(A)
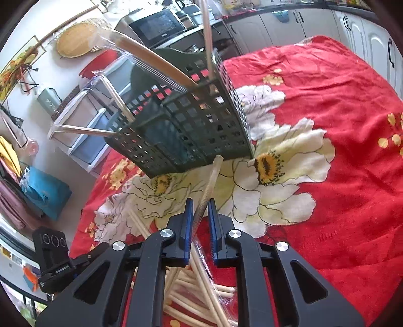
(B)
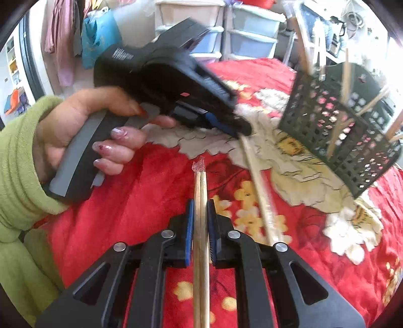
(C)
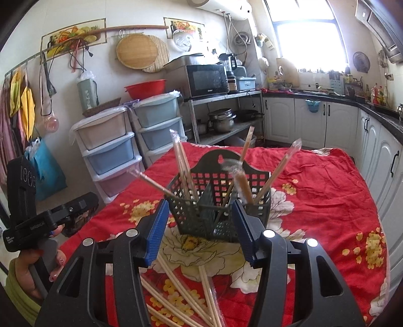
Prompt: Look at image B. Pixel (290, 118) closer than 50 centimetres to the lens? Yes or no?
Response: yes

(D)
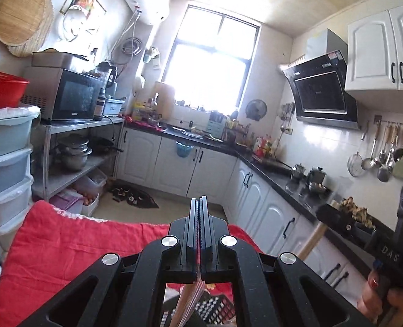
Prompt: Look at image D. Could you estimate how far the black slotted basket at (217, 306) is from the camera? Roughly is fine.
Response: 29 centimetres

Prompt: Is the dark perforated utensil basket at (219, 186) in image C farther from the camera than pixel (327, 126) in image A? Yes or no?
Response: yes

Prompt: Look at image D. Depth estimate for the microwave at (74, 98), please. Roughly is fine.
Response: 79 centimetres

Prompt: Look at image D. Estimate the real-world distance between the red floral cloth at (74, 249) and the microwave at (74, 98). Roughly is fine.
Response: 79 centimetres

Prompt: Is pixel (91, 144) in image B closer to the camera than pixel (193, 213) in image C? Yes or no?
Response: yes

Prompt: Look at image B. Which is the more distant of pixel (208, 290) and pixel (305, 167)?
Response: pixel (305, 167)

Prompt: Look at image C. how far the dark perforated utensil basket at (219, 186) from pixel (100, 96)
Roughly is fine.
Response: 112 centimetres

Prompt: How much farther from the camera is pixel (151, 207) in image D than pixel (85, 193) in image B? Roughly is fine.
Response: 170 centimetres

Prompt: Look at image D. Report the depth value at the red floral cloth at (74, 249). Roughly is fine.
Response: 37 centimetres

